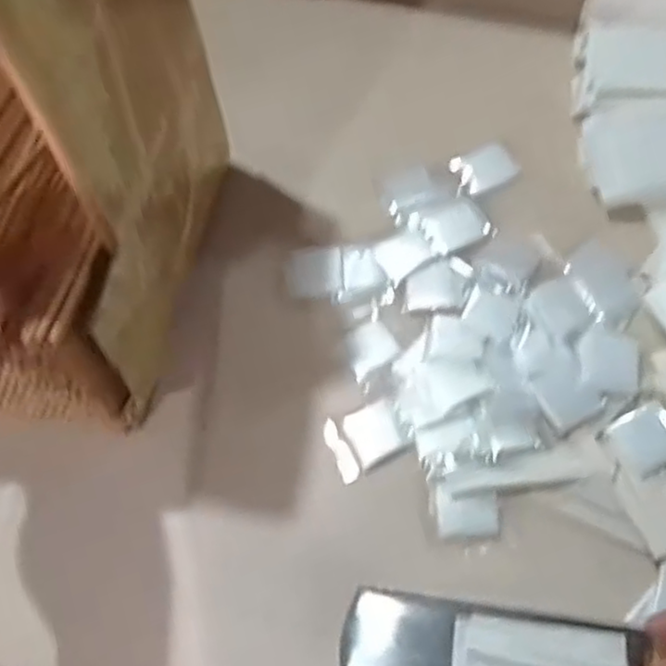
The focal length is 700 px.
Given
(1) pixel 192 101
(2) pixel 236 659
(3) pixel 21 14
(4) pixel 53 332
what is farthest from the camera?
(1) pixel 192 101

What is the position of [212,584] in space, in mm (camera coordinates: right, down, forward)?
(-73, 154, 448)

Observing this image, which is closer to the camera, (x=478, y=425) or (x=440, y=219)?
(x=478, y=425)

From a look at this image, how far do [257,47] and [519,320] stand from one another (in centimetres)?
44.2

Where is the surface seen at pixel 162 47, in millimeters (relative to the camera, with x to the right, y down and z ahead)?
(-101, -171, 428)

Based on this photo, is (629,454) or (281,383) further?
(281,383)

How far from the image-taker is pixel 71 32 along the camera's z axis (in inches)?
13.23

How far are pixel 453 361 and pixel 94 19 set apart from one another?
29.9 centimetres

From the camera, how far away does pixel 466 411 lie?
47.4cm

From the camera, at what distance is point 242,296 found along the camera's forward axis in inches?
21.36

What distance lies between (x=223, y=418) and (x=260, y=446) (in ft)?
0.117

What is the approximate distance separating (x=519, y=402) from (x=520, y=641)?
15.0 centimetres

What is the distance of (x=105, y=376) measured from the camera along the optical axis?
0.431 metres

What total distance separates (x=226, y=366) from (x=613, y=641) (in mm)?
308

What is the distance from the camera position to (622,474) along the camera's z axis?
0.443m

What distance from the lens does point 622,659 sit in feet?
1.265

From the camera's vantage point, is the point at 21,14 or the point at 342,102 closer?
the point at 21,14

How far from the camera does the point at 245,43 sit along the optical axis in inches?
29.27

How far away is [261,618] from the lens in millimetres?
440

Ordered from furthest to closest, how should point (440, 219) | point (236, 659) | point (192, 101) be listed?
point (440, 219)
point (192, 101)
point (236, 659)

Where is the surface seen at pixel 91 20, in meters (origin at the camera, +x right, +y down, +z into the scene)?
(-0.116, -0.151, 0.349)

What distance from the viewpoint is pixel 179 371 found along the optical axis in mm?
519

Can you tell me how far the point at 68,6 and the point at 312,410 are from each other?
11.18 inches
